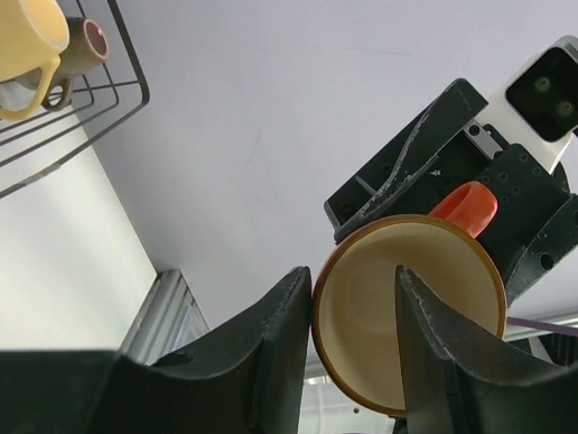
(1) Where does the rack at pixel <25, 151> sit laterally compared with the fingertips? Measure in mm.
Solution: left: 303
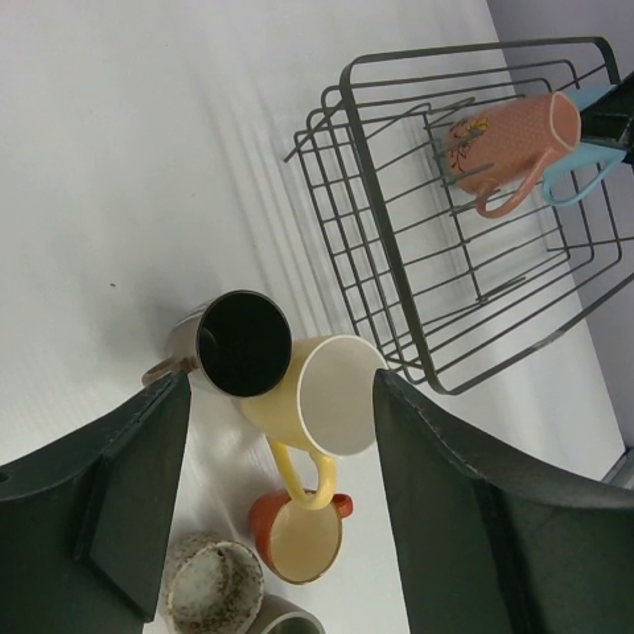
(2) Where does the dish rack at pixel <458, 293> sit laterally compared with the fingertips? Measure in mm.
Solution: right: 191
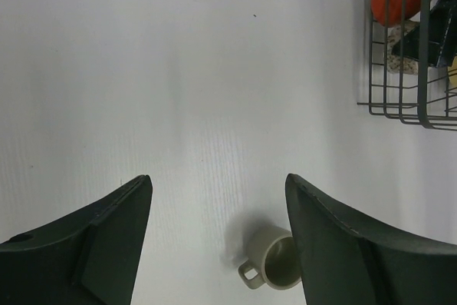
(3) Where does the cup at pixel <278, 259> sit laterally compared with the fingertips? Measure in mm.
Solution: right: 80
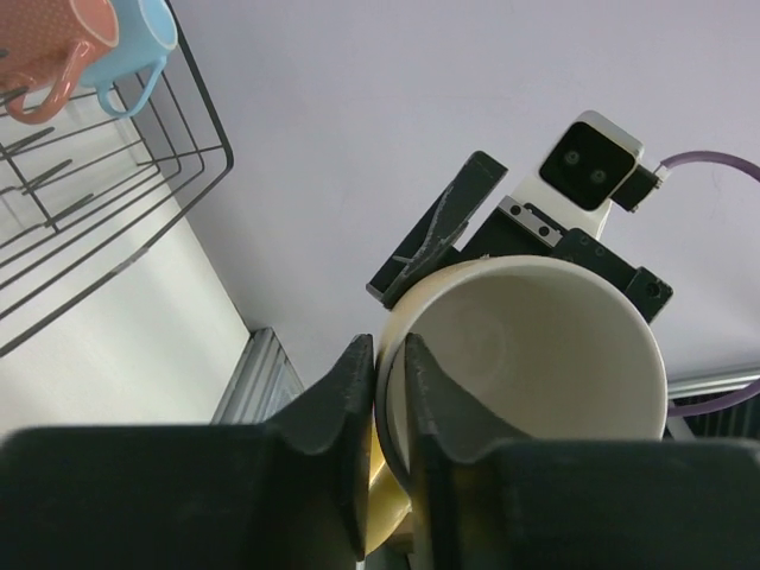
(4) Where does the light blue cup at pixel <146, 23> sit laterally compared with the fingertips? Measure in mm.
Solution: left: 228
